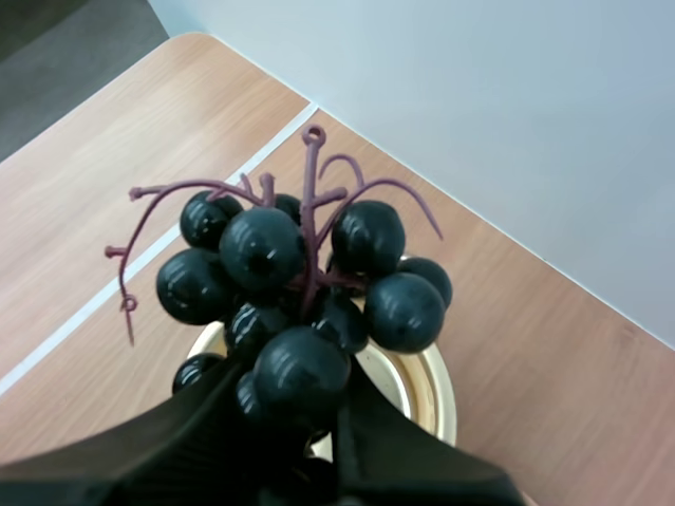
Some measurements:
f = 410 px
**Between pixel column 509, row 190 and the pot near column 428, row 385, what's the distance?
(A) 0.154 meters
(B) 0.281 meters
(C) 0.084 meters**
A

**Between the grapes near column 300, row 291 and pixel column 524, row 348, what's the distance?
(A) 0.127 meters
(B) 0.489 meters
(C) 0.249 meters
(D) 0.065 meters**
C

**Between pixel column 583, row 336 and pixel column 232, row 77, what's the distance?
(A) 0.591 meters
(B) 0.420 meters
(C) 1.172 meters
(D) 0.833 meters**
B

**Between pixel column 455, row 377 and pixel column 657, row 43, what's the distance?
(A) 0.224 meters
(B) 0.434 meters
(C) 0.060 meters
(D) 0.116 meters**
A

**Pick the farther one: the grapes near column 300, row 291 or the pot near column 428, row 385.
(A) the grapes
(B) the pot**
B

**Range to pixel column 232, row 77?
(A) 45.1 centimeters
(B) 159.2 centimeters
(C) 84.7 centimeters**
A

